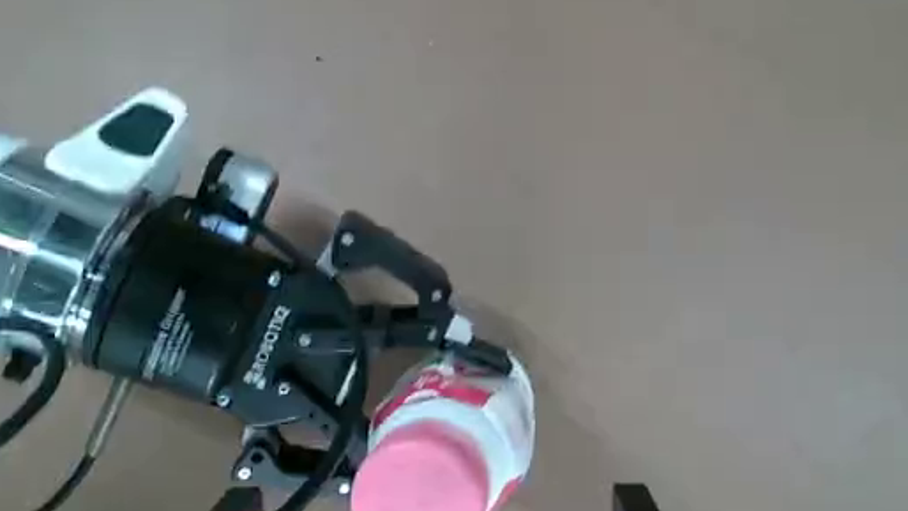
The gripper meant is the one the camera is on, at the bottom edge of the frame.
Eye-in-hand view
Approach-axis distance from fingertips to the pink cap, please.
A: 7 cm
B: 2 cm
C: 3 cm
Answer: A
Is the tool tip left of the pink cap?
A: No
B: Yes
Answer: A
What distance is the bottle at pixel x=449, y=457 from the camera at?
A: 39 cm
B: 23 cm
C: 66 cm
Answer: B
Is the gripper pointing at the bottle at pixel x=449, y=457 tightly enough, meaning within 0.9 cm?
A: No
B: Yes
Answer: A
